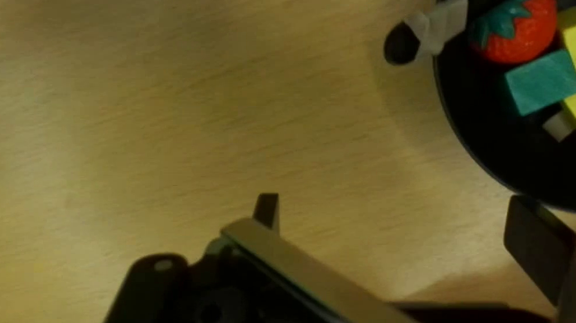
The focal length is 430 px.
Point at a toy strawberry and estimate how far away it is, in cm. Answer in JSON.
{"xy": [511, 33], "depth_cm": 20.4}
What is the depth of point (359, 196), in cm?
28.3
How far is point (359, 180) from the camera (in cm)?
28.0
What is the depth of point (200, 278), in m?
0.109
